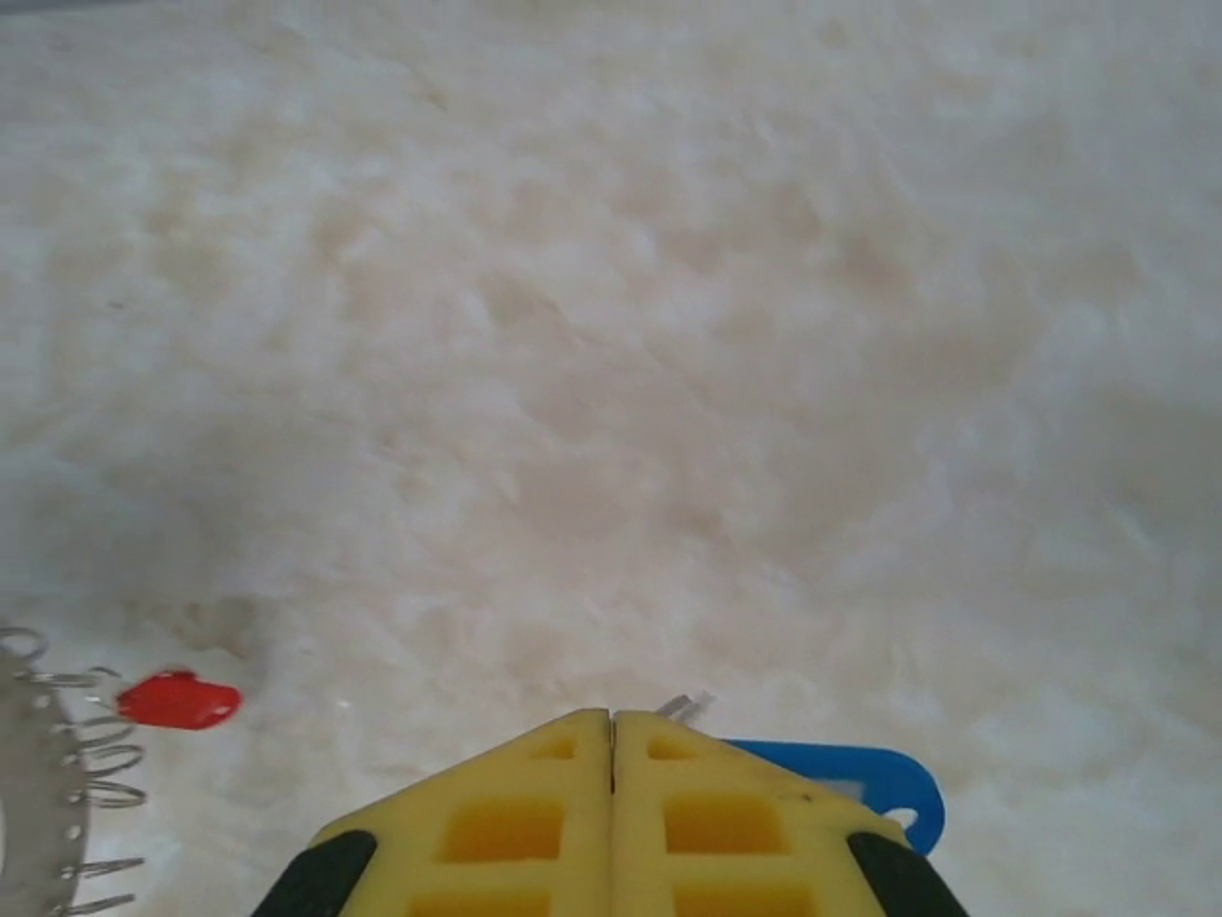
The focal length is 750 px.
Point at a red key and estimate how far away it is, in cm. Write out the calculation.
Pixel: (176, 700)
Endpoints: (177, 726), (182, 671)
Span in pixels = sqrt((182 - 177)^2 + (726 - 671)^2) = 55 px
Physical span: about 2.3 cm
Depth = focal length * physical span / span in pixels = 750 * 2.3 / 55 = 31.4 cm
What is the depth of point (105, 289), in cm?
44.6
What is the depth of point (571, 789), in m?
0.071
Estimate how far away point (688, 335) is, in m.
0.326
